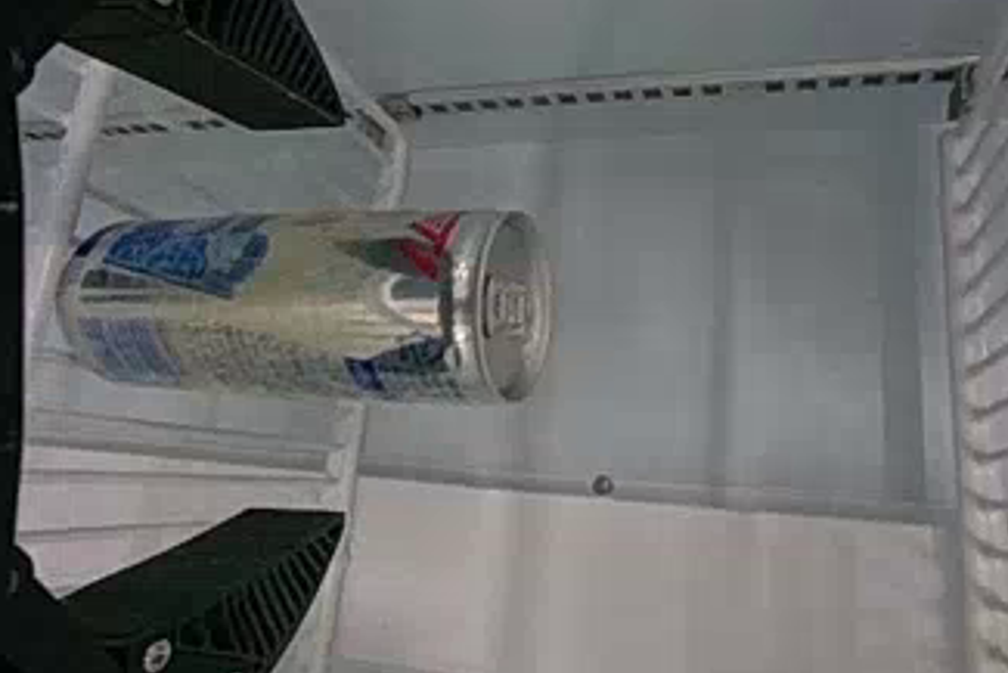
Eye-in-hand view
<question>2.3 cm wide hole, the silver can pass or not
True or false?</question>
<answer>false</answer>
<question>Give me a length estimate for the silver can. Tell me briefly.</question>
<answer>around 14.1 cm</answer>
